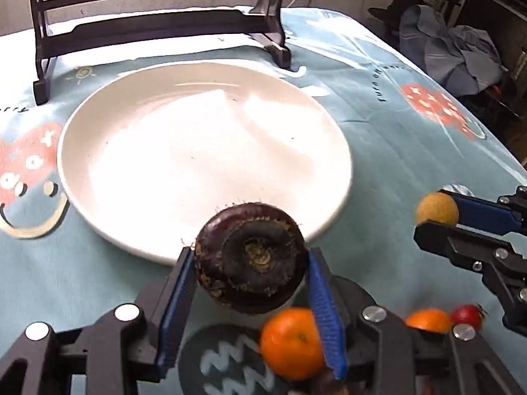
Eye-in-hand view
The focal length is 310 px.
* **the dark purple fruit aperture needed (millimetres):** 42
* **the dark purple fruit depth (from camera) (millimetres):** 111
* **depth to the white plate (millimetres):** 281
